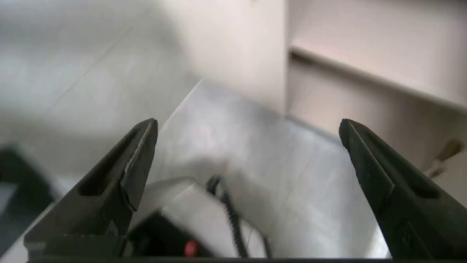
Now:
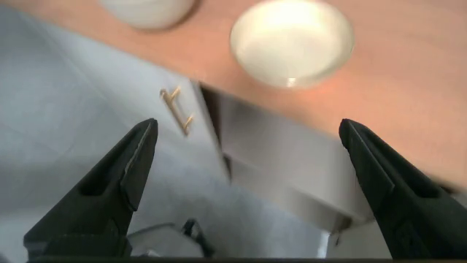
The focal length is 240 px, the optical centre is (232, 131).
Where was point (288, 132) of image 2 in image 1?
[381, 17]
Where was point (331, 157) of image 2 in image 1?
[450, 44]
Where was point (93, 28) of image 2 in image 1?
out of view
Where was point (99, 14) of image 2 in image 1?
out of view
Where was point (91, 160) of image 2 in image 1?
[130, 78]
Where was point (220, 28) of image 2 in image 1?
out of view
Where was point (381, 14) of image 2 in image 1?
out of view
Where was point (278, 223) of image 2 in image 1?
[341, 163]
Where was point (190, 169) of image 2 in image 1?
[235, 101]
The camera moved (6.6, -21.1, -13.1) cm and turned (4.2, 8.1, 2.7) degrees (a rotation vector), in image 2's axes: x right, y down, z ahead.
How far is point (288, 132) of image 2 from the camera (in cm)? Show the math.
Match in image 1: (381, 17)
Lens distortion: small
Corrected for the turn = (381, 17) rotated by (-4.2, -8.1, -2.7) degrees = (329, 39)
Disparity in y = 39 - 132 = -93 px
Pixels from centre = 39 - 131 = -92 px
Depth = (focal length * move down - pixels from centre * move ahead) / disparity = (240 * (-21.1) - (-92) * (-13.1)) / (-93) = (-5064 - 1205.2) / (-93) = -6269.2 / (-93) = 67.4 cm
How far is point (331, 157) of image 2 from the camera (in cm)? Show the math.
Match in image 1: (450, 44)
Lens distortion: small
Corrected for the turn = (450, 44) rotated by (-4.2, -8.1, -2.7) degrees = (388, 63)
Disparity in y = 63 - 157 = -94 px
Pixels from centre = 63 - 131 = -68 px
Depth = (focal length * move down - pixels from centre * move ahead) / disparity = (240 * (-21.1) - (-68) * (-13.1)) / (-94) = (-5064 - 890.8) / (-94) = -5954.8 / (-94) = 63.3 cm
